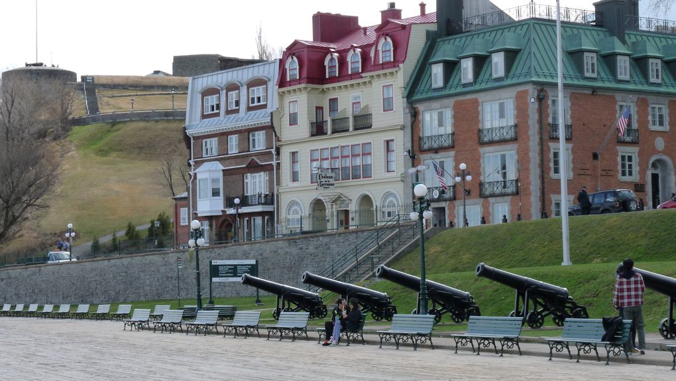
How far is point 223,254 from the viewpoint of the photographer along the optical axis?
2462 inches

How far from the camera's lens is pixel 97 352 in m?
30.4

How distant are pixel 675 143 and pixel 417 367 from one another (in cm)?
3945

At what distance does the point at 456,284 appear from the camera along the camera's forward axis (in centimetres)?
4038

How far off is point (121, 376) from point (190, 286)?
4103cm

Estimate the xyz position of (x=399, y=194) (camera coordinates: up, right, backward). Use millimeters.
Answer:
(-236, 3393, -60625)

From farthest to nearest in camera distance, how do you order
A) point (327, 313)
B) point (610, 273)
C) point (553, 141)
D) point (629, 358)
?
point (553, 141) > point (327, 313) > point (610, 273) > point (629, 358)

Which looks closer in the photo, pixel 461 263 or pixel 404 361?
pixel 404 361

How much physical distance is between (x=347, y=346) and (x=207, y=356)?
15.4ft

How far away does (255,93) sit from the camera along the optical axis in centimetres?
7075

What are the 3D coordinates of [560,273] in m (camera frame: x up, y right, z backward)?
(-2.74, 7.32, -36.47)

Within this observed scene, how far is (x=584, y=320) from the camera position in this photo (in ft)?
81.5

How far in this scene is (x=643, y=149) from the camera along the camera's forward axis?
57.9m

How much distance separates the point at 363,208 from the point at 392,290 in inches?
817

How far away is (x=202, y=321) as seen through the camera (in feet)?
125

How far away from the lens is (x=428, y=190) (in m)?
59.0

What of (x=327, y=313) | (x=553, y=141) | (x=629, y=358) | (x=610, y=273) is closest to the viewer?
(x=629, y=358)

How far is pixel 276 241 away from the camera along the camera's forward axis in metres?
59.2

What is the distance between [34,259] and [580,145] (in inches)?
1655

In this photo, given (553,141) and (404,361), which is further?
(553,141)

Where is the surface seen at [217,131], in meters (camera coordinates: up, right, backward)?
(3.87, -7.94, -73.12)

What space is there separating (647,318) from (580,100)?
88.7 ft

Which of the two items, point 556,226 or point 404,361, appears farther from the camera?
point 556,226
